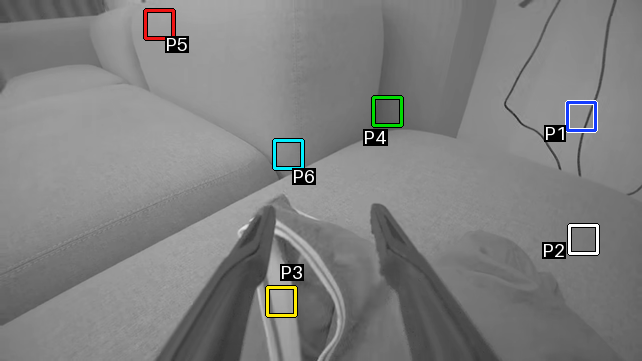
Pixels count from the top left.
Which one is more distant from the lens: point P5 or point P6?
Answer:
Point P5.
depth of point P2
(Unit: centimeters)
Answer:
About 26.3 cm.
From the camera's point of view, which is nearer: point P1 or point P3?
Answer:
Point P3.
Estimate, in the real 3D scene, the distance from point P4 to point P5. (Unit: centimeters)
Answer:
About 77.8 cm.
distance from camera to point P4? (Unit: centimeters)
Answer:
About 67.8 cm.
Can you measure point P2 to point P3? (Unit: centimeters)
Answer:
About 34.2 cm.
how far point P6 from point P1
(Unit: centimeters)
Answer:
About 72.4 cm.
